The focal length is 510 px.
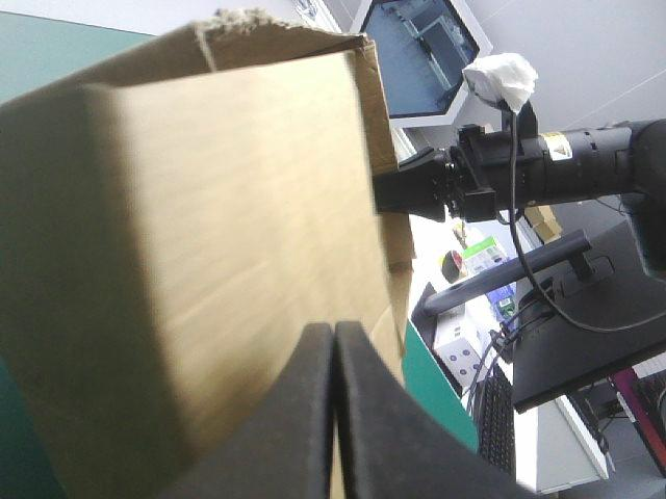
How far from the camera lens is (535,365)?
898mm

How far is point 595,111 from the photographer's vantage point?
330.3 cm

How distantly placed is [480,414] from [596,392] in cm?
180.8

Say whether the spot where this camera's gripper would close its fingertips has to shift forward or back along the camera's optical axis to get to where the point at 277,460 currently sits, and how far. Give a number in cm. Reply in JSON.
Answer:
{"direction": "back", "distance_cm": 5.3}

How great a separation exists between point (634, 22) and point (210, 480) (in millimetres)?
3737

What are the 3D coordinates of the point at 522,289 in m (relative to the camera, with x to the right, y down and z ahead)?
(0.477, 0.162, 1.271)

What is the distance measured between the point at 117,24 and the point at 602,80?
10.948ft

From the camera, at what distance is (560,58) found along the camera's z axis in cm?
325.3

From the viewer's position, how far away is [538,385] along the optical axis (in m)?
0.844

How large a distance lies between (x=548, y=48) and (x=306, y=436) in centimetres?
364.0

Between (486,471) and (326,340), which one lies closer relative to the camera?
(486,471)

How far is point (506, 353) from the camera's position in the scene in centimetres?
109.8

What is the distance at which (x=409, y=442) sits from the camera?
0.070m

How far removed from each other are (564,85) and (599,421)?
79.45 inches

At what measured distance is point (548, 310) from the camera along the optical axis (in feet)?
3.431

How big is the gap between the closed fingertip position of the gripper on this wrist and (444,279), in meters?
1.281

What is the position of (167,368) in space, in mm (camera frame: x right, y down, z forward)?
(-31, 28, 101)

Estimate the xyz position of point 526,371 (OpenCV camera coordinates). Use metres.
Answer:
(0.343, 0.258, 0.902)

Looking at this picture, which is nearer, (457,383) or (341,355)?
(341,355)

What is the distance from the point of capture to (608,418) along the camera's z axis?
2.404 metres

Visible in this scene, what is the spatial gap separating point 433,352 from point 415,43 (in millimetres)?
3114

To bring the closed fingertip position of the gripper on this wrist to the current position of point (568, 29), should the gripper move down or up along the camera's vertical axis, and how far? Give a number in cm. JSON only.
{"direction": "up", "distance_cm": 122.3}

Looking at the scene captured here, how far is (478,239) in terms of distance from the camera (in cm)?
169.9

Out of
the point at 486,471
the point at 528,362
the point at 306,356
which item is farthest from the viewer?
the point at 528,362

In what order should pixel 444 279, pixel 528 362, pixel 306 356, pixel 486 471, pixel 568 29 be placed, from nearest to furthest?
pixel 486 471, pixel 306 356, pixel 528 362, pixel 444 279, pixel 568 29

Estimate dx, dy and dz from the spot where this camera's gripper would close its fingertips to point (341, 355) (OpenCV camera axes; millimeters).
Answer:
(1, -6, -21)
